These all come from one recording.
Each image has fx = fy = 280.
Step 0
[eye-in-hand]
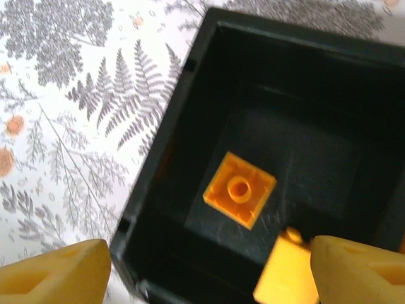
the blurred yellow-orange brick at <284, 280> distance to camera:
6 inches
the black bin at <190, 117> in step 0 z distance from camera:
6 inches
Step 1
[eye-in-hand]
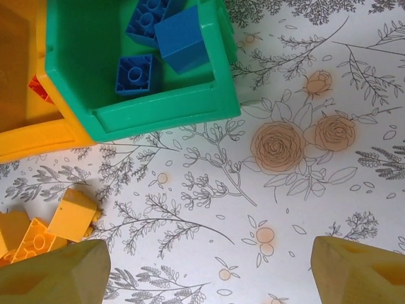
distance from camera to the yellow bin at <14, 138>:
9 inches
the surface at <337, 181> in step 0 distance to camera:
7 inches
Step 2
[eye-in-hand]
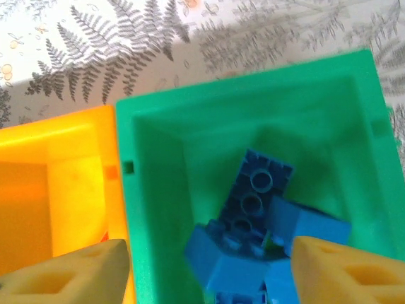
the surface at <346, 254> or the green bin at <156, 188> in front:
the surface at <346, 254>
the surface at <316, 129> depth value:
7 inches
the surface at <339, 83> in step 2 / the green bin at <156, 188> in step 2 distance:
4 inches
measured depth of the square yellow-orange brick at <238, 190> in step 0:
6 inches
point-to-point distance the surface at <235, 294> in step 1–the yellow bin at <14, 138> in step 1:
9 inches
